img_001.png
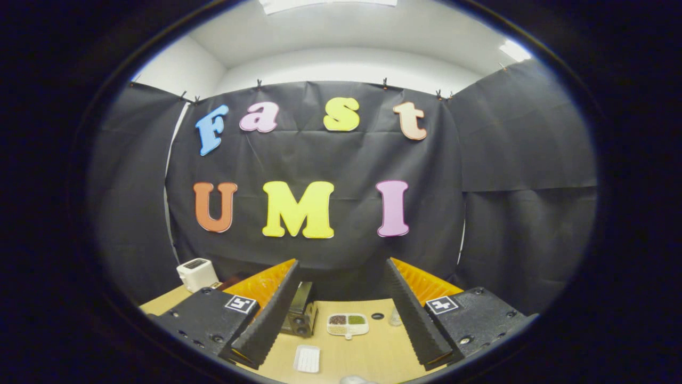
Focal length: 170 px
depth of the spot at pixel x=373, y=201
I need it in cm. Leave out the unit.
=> 81.5
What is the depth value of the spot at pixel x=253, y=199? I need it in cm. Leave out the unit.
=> 78.6
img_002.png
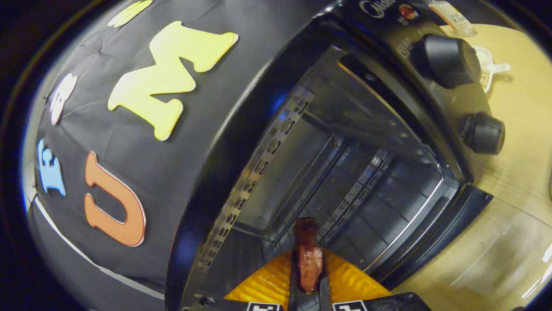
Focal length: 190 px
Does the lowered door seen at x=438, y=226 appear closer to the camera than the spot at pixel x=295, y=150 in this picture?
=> yes
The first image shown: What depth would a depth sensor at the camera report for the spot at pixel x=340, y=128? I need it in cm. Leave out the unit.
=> 85.1
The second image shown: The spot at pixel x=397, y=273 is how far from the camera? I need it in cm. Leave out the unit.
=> 11.0
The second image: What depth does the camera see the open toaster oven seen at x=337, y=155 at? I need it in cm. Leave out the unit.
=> 29.2
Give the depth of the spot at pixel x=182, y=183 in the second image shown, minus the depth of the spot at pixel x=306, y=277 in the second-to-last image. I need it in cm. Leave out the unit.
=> -29.6
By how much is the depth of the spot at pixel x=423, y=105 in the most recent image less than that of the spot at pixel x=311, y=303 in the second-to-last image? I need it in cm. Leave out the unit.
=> 42.3
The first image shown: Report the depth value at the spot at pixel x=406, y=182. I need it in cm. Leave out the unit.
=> 82.6
